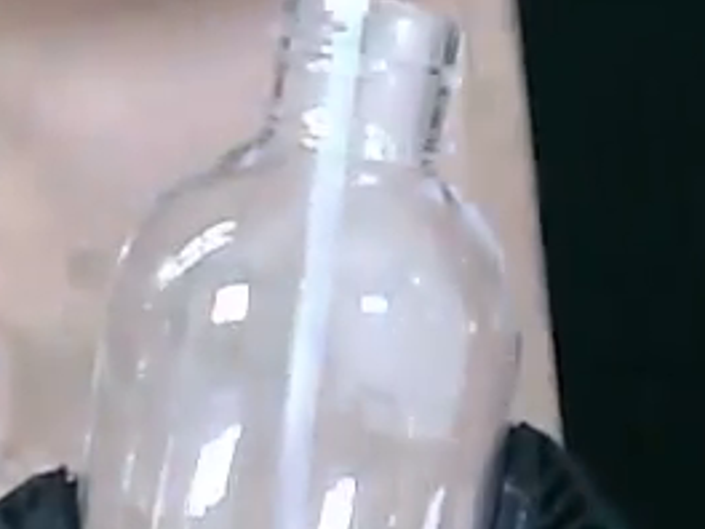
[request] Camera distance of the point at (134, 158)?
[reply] 196 millimetres
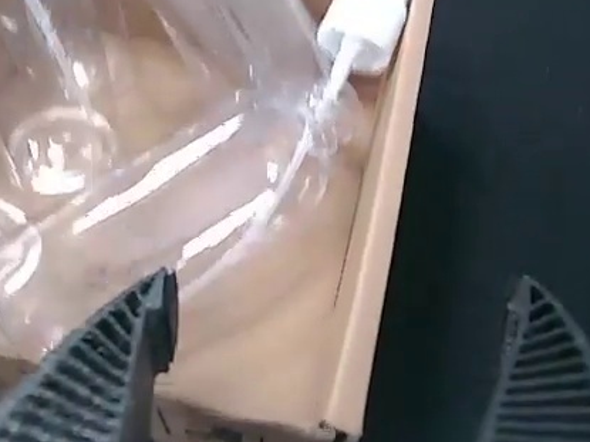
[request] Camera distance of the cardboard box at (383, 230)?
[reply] 152 millimetres
